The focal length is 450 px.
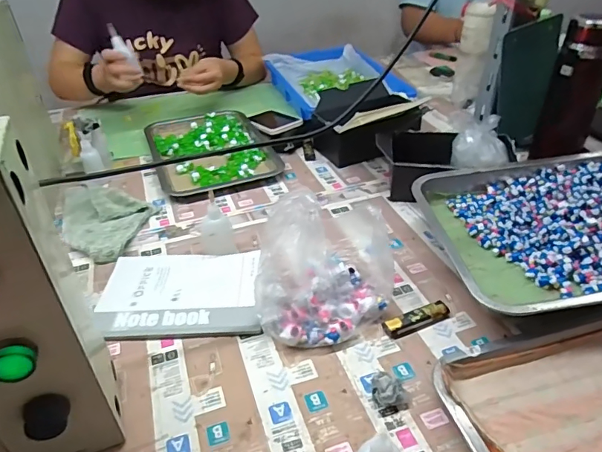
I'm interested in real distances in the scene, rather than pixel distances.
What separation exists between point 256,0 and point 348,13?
440mm

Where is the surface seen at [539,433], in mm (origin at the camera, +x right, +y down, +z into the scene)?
(210, 183, 398)

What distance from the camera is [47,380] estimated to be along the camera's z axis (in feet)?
1.10

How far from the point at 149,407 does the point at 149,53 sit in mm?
858

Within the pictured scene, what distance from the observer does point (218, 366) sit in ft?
1.53

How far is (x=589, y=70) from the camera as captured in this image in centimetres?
60.8

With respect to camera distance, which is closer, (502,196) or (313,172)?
(502,196)

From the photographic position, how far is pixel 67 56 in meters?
1.02

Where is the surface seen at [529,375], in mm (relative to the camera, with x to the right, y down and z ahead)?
(225, 148, 446)

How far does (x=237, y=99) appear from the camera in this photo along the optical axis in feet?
3.43

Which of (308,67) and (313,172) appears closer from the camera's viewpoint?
(313,172)

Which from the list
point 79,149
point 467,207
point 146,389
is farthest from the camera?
point 79,149

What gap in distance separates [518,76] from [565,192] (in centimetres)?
19.8

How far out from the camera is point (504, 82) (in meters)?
0.67

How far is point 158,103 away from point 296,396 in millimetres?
794

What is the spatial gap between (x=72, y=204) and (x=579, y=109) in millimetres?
764

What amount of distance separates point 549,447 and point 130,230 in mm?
559

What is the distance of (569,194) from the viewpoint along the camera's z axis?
59.7 cm

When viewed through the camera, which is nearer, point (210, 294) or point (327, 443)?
point (327, 443)

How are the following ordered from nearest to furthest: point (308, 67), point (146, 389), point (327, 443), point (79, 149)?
point (327, 443), point (146, 389), point (79, 149), point (308, 67)

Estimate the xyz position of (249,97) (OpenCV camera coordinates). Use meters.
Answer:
(-0.121, -0.300, 1.057)

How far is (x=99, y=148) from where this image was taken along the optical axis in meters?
0.79

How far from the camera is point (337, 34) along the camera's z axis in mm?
2179
